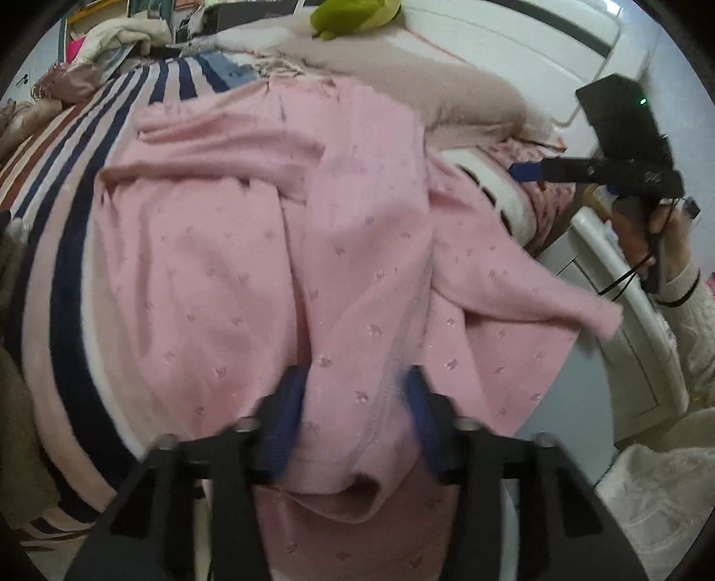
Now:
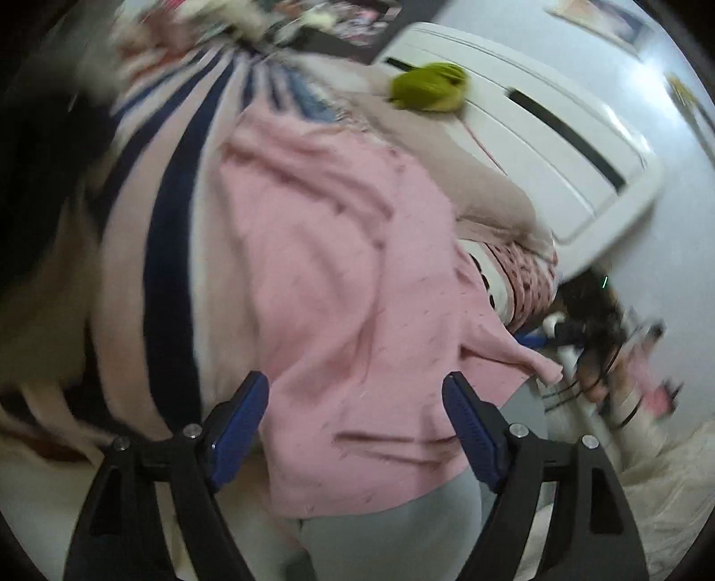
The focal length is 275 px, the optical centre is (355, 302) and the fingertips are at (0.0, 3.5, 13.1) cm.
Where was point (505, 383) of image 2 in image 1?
[544, 355]
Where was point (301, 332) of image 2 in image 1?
[222, 382]
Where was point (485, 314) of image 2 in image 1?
[498, 246]
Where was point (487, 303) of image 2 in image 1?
[498, 225]
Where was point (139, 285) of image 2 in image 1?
[55, 391]
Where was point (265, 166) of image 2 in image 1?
[151, 175]
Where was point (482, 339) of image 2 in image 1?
[498, 295]
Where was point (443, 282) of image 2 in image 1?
[413, 221]
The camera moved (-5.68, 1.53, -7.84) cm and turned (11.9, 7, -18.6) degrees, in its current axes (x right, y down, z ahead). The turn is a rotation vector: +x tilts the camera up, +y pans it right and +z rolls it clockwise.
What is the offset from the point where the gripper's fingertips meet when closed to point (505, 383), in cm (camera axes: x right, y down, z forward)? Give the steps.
Match in image 1: (544, 355)
Lens distortion: large, but it mostly cancels out here
Without the rotation = (544, 355) rotated by (-11.9, -7, 18.6) degrees = (476, 465)
Disparity in y = 465 - 383 = 82 px
Pixels from centre = 465 - 302 = 163 px
Depth = (focal length * move down - pixels from centre * move ahead) / disparity = (275 * 1.53 - 163 * (-7.84)) / 82 = (420.75 - (-1277.92)) / 82 = 1698.67 / 82 = 20.7 cm
Right of the camera: about 13.1 cm
Down from the camera: about 7.1 cm
Offset = (right, down, depth) - fingertips = (13.1, 7.1, 20.7) - (0.0, 3.5, 13.1) = (13.1, 3.6, 7.6) cm
Between the fingers? no
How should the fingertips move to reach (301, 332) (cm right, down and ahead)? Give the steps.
Match in image 1: (222, 382)
Lens distortion: too large to triangulate
Estimated depth: about 16.9 cm
Right of the camera = (x - centre x) * depth / focal length = (301 - 355) * 16.9 / 275 = -3.3 cm
Down from the camera = (y - centre y) * depth / focal length = (332 - 302) * 16.9 / 275 = 1.8 cm
Offset = (right, down, depth) - fingertips = (-3.3, 1.8, 16.9) - (0.0, 3.5, 13.1) = (-3.3, -1.7, 3.8) cm
Between the fingers? no
